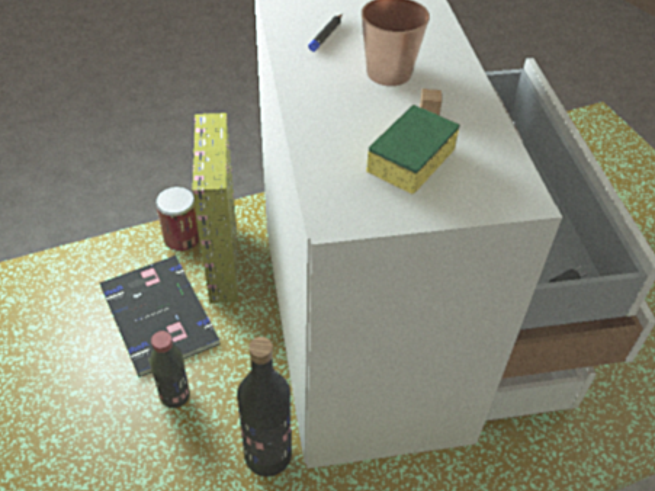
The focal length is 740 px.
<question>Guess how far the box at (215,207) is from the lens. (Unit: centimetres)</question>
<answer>119 centimetres.</answer>
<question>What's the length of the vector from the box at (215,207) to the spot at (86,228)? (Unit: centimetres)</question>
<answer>160 centimetres.</answer>
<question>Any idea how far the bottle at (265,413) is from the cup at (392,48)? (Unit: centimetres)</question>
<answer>51 centimetres.</answer>
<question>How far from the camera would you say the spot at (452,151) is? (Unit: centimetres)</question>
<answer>87 centimetres.</answer>
